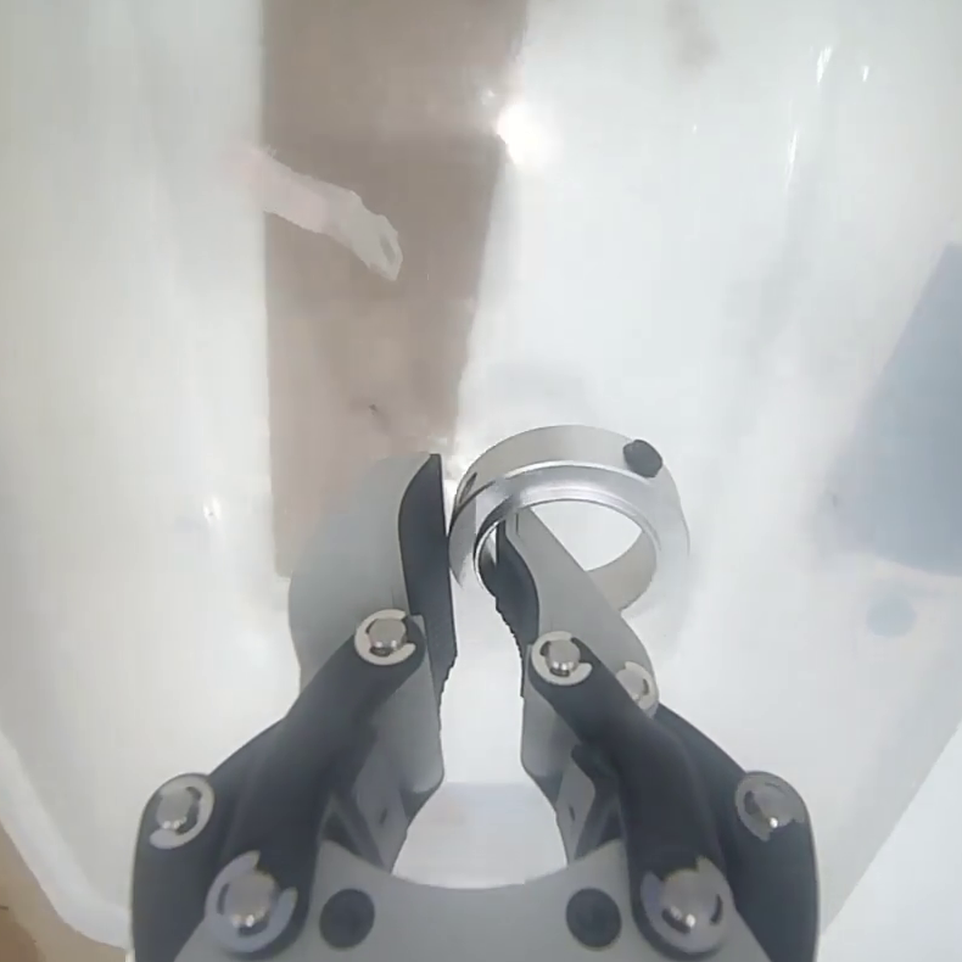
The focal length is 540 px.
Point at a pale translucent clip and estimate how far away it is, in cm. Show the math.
Pixel: (324, 214)
Edge pixels: (233, 162), (402, 253)
Size in pixels = √((402 − 233)² + (253 − 162)²) = 192 px
True size ≈ 5.3 cm
Depth = focal length × true size ÷ size in pixels = 540 × 5.3 ÷ 192 = 14.9 cm
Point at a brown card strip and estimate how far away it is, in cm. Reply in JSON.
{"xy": [385, 112], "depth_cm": 14.7}
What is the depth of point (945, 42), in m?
0.130
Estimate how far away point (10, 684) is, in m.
0.244
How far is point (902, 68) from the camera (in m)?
0.134
